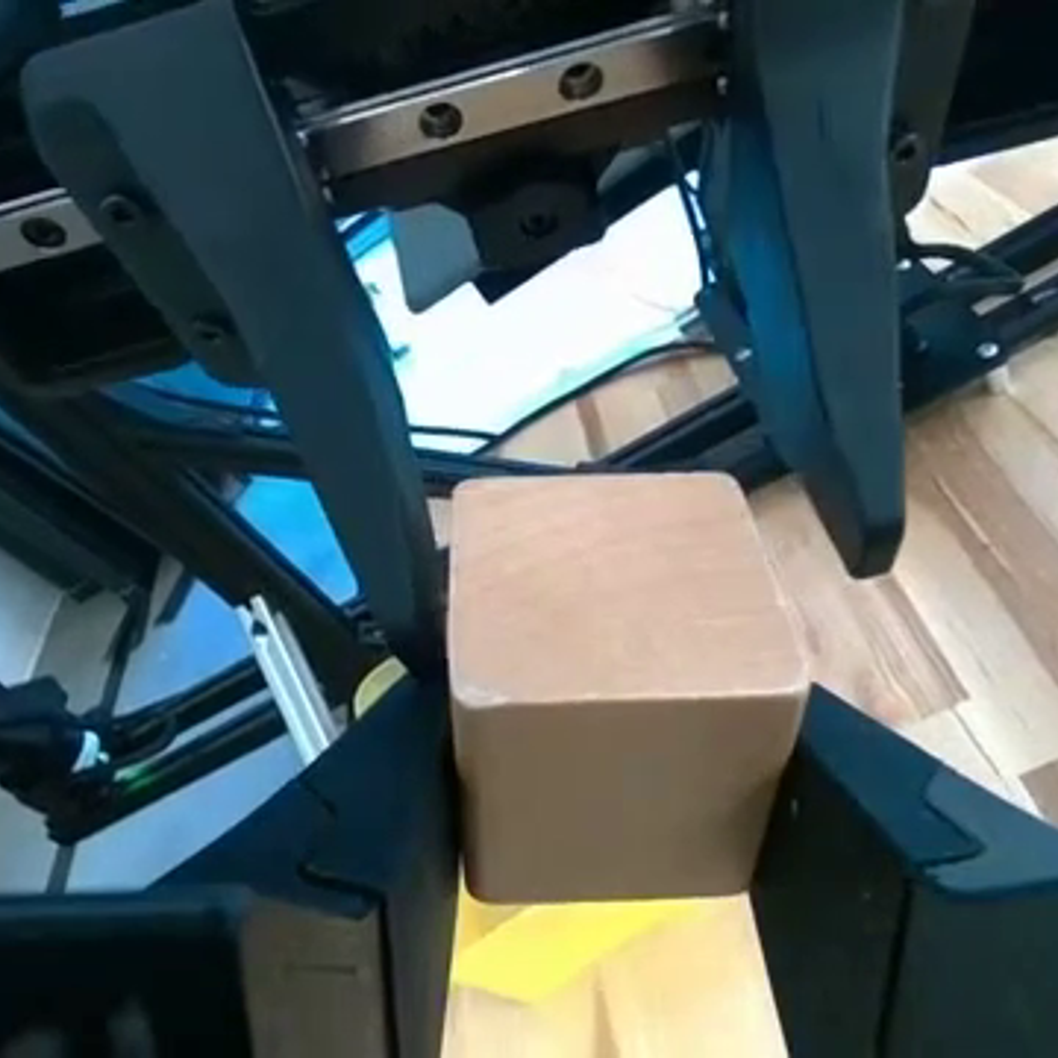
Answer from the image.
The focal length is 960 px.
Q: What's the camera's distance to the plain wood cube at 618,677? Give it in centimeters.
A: 8.0 centimeters
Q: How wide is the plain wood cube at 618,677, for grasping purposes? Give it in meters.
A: 0.029 meters
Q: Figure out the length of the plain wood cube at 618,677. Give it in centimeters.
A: 4.2 centimeters
